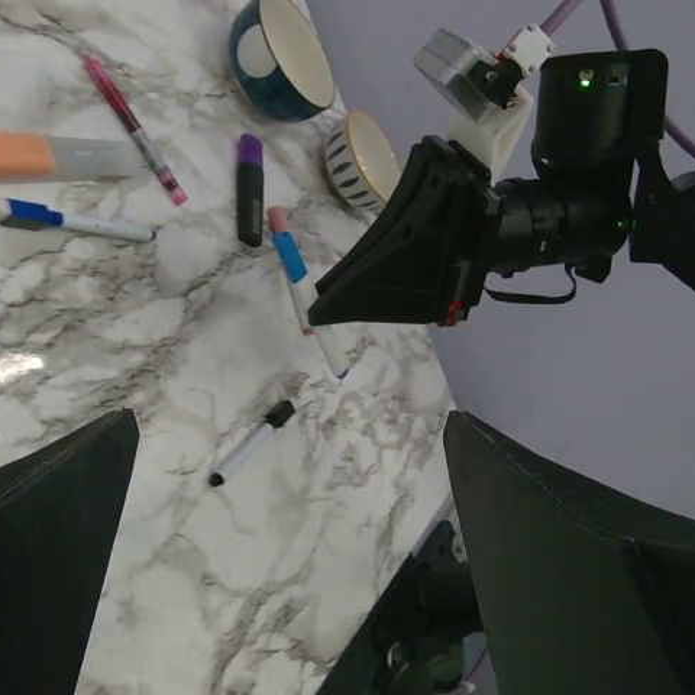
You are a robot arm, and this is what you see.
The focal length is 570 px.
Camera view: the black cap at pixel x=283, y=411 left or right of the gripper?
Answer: Left
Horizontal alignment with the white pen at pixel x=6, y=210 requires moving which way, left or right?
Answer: Left
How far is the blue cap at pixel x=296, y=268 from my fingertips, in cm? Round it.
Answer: 22 cm
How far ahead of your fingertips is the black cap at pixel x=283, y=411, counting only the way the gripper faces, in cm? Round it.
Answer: 17 cm
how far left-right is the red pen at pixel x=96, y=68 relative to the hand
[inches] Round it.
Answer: Left by 6 in
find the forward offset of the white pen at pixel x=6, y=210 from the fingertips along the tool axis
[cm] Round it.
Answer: 17 cm
